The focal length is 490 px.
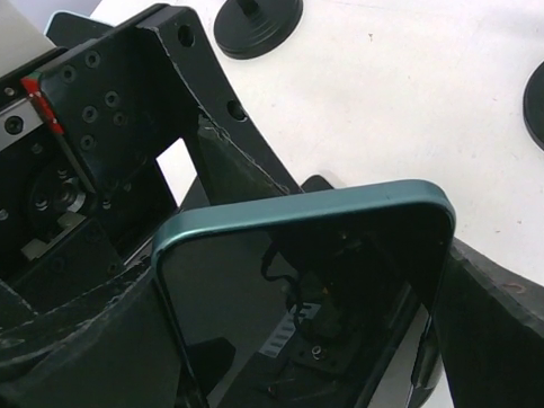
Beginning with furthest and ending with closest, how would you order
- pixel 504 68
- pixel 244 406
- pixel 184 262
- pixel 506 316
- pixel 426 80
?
1. pixel 426 80
2. pixel 504 68
3. pixel 244 406
4. pixel 184 262
5. pixel 506 316

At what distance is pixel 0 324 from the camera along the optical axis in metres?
0.135

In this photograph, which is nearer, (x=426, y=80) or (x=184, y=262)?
(x=184, y=262)

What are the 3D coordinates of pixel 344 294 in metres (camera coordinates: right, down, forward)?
(0.018, 0.022, 0.120)

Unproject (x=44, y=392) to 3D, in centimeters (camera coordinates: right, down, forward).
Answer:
(-3.1, 2.6, 7.1)

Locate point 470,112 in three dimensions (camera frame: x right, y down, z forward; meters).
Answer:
(0.169, -0.078, 0.397)

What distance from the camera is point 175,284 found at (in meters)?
0.111

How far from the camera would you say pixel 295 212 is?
0.105 m

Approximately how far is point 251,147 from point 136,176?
5.4cm

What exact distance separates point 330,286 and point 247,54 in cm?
47.3

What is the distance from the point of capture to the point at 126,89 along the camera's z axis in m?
0.178

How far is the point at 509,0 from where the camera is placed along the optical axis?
16.75 inches

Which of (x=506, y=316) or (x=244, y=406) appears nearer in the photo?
(x=506, y=316)

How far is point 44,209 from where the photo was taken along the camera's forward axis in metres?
0.172

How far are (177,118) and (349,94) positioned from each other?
12.10 inches

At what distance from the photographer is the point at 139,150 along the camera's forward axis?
18.7 centimetres

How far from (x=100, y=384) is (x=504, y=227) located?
0.329 m

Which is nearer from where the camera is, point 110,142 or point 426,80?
point 110,142

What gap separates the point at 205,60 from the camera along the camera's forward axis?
0.181 m

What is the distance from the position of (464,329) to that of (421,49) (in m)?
0.393

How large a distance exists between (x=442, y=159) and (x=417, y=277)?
29.8 cm

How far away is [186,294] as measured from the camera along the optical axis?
0.114 metres

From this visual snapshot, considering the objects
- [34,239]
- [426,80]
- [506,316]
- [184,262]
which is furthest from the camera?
[426,80]
